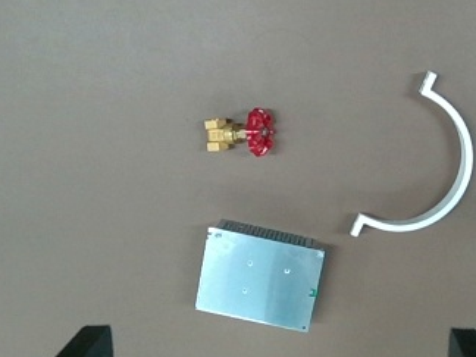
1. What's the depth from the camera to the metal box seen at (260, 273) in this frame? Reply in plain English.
Roughly 24.7 inches.
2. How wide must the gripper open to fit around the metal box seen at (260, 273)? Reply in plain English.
It measures about 5.1 inches.
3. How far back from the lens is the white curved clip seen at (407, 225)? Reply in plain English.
Approximately 24.7 inches.
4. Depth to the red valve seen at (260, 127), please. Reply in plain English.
About 23.7 inches.
